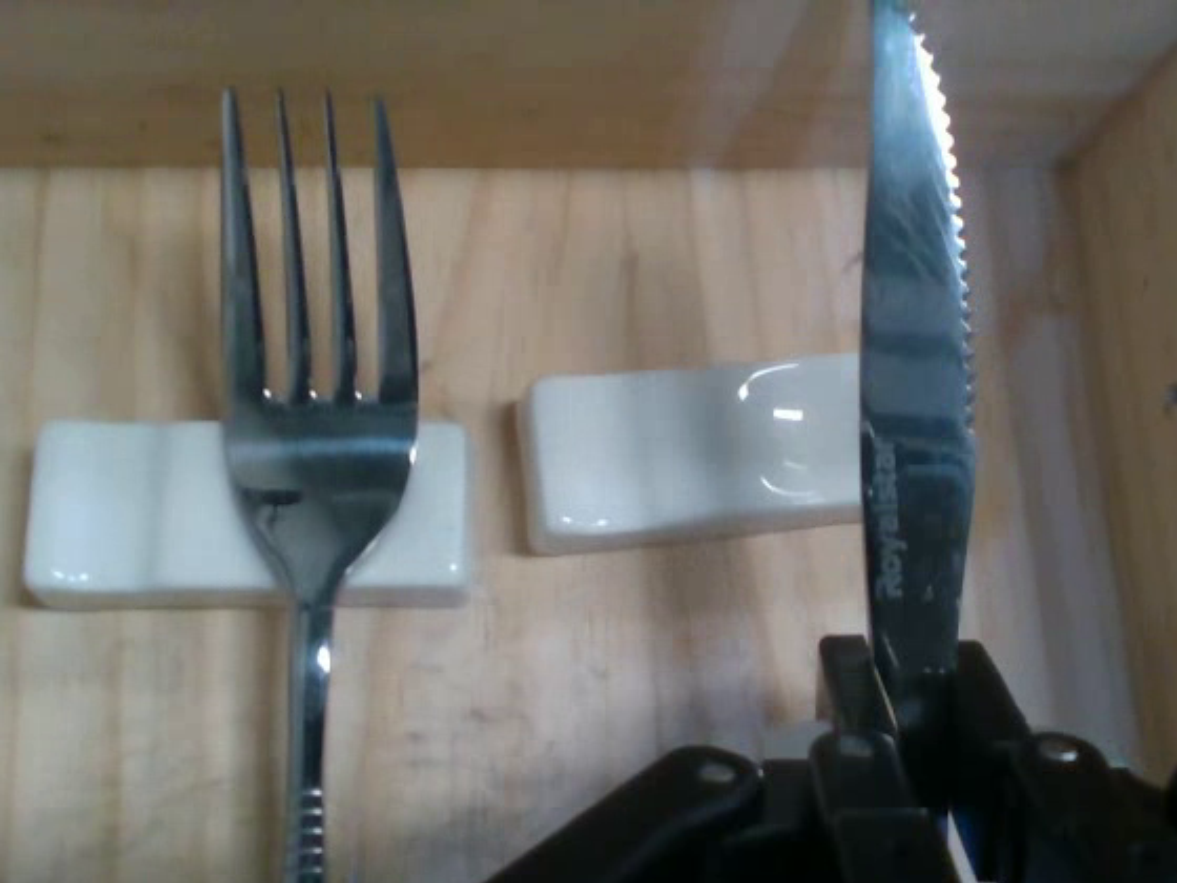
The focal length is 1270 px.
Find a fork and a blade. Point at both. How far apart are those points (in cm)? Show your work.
Fork: pixel (320, 467), depth ≈ 22.3 cm
Blade: pixel (917, 453), depth ≈ 17.1 cm
Gap across the image ≈ 9.5 cm
Depth gap = 22.3 − 17.1 = 5.2 cm
Straight-line distance = √(gap across the image² + depth gap²) = √(9.5² + 5.2²) = 10.8 cm
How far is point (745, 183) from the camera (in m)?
0.274
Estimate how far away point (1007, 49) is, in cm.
23.7
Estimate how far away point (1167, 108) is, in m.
0.243
